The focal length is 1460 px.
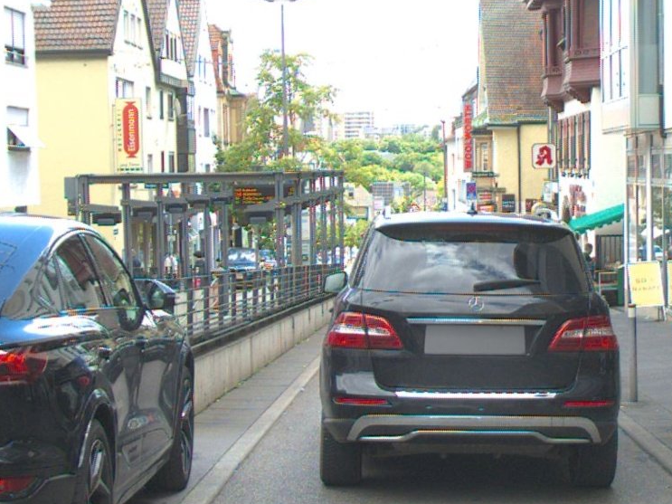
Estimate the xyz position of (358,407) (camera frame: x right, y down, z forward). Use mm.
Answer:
(134, 866, 8567)

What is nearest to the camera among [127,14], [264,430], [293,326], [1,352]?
[1,352]

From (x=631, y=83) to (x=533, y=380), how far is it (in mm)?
20068

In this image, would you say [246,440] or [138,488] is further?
[246,440]

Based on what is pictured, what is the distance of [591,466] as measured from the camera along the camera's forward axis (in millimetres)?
9064

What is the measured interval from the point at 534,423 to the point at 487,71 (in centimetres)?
6865

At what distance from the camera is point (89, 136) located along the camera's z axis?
5647 centimetres

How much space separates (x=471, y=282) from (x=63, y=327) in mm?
3025

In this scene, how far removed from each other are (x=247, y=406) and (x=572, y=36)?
28.5 meters

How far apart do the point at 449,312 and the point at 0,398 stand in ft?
11.1

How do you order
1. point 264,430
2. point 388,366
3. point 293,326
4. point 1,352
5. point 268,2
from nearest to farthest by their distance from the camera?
point 1,352
point 388,366
point 264,430
point 293,326
point 268,2

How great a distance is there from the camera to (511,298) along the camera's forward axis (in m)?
8.56

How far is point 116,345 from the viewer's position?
271 inches

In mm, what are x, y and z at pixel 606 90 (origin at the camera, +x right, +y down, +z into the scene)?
(5947, -3375, 31753)

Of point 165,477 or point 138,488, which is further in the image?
point 165,477

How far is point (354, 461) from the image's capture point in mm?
9154

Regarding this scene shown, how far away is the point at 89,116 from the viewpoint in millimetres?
56404

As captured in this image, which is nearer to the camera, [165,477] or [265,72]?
[165,477]

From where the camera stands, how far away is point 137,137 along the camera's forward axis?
56.9m

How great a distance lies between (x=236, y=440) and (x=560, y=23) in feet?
119

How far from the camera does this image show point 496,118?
74.4 m

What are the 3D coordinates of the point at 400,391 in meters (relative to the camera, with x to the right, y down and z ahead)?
(0.38, 0.78, 8.61)

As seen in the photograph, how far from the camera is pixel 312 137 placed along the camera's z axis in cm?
4290
